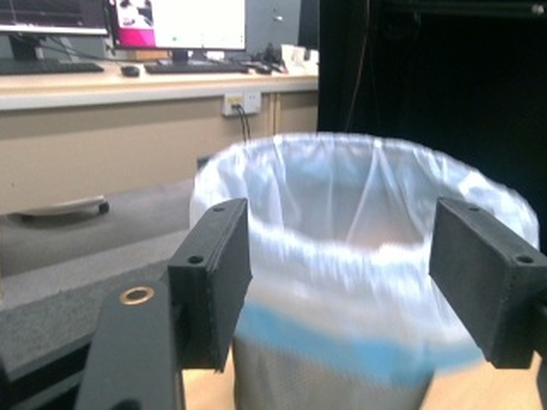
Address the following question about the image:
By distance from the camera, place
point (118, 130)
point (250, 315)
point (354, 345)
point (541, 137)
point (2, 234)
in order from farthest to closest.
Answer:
1. point (2, 234)
2. point (118, 130)
3. point (541, 137)
4. point (250, 315)
5. point (354, 345)

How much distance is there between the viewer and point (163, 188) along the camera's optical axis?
234.0 cm

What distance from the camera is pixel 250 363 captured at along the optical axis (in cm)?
32.0

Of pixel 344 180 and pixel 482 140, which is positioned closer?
pixel 344 180

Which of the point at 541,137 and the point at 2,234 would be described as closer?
the point at 541,137

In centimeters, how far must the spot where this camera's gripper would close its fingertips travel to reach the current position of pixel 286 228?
28.7

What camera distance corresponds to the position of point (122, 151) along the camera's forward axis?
146.3 cm

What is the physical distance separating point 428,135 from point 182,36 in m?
1.196

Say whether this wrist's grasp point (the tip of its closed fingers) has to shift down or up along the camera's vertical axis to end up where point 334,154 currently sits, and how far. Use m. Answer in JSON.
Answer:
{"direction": "up", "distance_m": 0.061}

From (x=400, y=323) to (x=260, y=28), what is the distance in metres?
5.299

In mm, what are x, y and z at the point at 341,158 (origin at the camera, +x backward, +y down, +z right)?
(-390, -50, 72)

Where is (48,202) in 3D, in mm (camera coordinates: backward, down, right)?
(-1411, -9, -813)

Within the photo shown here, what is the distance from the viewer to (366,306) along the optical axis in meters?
0.179

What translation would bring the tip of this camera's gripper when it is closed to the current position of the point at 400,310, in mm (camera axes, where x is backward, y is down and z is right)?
(-63, 44, 43)

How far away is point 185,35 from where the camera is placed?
175.4cm

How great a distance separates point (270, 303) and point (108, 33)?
1753mm

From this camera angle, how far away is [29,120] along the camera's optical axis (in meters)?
1.265

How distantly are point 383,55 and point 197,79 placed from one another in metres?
0.763

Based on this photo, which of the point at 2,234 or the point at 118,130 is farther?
the point at 2,234

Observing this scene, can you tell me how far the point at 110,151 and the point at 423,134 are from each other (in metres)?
1.216

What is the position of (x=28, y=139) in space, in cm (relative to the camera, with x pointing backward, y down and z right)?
(-128.6, -21.7, -80.6)

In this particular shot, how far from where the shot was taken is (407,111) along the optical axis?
1507mm

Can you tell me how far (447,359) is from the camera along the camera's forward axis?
0.184 metres

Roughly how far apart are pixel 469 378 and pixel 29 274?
1.675 m

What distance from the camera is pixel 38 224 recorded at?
191.5 cm

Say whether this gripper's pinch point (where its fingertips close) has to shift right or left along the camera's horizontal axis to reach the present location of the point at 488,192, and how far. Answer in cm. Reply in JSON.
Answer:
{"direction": "right", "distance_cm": 14.9}

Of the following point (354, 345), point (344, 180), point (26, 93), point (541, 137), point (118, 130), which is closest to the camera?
point (354, 345)
